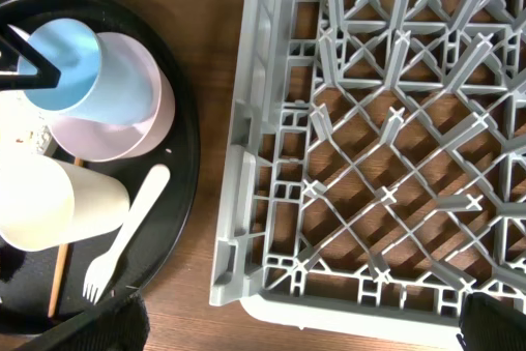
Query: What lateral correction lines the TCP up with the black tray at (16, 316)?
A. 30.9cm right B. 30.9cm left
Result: B. 30.9cm left
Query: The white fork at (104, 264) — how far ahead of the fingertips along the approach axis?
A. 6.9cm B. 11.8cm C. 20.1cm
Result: C. 20.1cm
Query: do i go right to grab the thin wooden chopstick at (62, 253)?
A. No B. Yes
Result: A. No
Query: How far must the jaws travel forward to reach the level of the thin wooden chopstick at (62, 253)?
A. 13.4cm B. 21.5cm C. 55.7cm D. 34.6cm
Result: B. 21.5cm
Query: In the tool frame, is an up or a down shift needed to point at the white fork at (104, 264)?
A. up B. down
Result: B. down
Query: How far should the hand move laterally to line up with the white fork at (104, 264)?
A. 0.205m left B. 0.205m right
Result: A. 0.205m left
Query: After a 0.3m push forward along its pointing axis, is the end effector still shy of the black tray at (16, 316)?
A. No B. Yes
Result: A. No
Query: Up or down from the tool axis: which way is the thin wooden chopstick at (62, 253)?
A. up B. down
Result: B. down
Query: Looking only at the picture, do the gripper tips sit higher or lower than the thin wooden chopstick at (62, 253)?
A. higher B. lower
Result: B. lower
